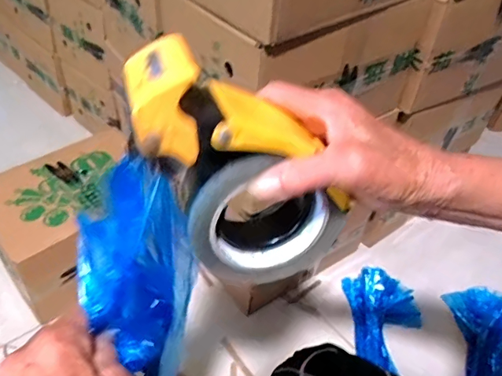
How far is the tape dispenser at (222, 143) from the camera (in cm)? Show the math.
Edges: (168, 33), (298, 271)
Real size: about 17.6 cm
Size in the image = sqrt((298 - 168)^2 + (271 - 33)^2) = 271 px
Focal length: about 460 px
Distance from the camera = focal length * real size / size in the image = 460 * 17.6 / 271 = 29.9 cm
